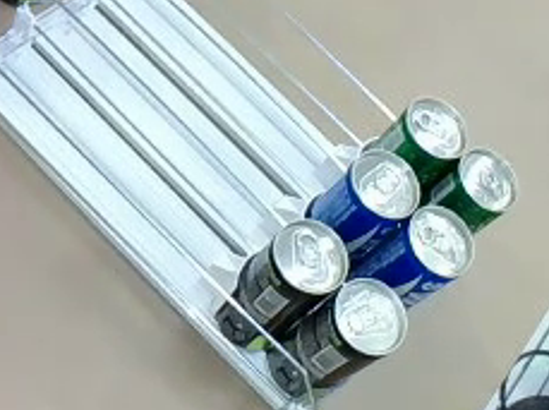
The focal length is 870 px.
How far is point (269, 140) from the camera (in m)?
0.722
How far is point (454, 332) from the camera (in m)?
0.713
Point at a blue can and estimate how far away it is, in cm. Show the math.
Pixel: (377, 195)
Opposite edges: (344, 177), (395, 228)
Span in pixels = sqrt((395 - 344)^2 + (228 - 177)^2) = 72 px
True span ≈ 4.7 cm
Depth = focal length * true span / span in pixels = 870 * 4.7 / 72 = 56.8 cm
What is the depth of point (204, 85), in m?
0.726
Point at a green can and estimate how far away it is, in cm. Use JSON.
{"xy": [478, 190], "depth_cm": 59.3}
